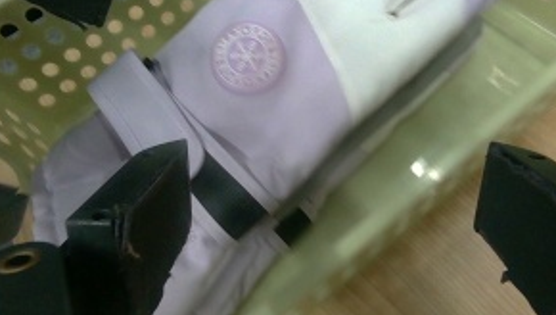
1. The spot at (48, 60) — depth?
24.2 cm.
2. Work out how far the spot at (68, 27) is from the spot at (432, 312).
24.0 cm.
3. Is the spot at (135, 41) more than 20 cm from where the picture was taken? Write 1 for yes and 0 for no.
1
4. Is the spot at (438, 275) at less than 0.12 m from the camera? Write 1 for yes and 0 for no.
0
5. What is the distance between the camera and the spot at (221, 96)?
17.1 cm.
